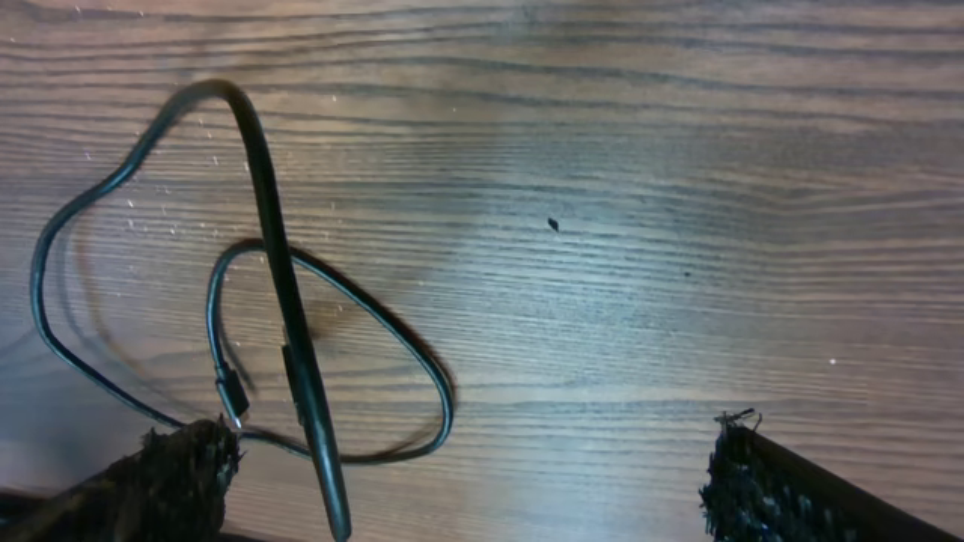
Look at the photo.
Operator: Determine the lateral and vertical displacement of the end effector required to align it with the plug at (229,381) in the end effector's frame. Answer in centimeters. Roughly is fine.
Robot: You'd move 13cm left and 8cm down.
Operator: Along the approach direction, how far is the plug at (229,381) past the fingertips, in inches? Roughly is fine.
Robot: 5in from the fingertips.
